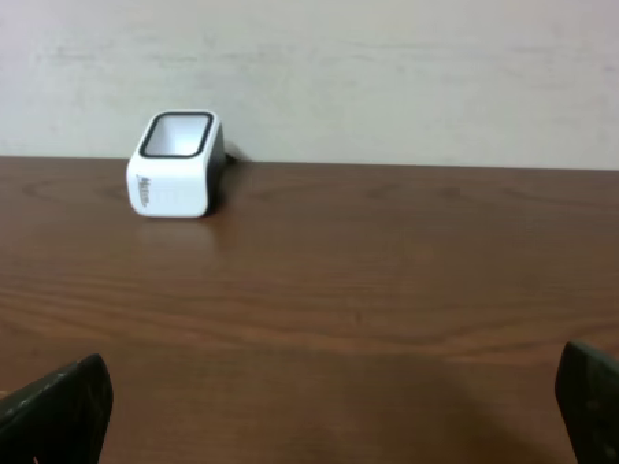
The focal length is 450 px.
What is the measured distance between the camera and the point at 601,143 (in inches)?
21.85

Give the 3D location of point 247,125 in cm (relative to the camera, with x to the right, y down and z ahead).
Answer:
(-8.3, -14.4, 60.0)

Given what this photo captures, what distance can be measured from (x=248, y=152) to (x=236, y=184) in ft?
0.242

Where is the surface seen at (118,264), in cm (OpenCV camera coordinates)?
(-18.0, 3.1, 42.5)

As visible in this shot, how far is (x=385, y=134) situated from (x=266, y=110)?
16.0cm

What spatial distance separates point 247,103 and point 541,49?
0.365 metres

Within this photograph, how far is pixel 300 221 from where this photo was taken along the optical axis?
484 mm

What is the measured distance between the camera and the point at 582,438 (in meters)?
0.085

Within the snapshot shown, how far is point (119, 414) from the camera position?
0.936ft

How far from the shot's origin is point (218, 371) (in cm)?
31.1

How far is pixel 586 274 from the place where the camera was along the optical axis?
38.5 cm

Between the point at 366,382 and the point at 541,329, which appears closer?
the point at 366,382

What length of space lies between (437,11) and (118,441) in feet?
1.689

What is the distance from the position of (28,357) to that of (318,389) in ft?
0.703

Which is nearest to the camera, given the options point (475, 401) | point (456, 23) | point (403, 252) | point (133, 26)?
point (475, 401)

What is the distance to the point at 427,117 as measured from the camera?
0.564 m

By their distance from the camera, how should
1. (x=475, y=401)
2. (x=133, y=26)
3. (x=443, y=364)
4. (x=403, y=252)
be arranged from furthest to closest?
(x=133, y=26) > (x=403, y=252) > (x=443, y=364) > (x=475, y=401)

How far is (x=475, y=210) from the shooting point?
0.492m

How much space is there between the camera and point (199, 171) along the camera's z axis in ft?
1.505

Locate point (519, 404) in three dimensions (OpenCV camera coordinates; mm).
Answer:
(134, 110, 277)

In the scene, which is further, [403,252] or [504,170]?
[504,170]

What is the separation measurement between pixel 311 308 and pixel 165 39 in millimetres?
400
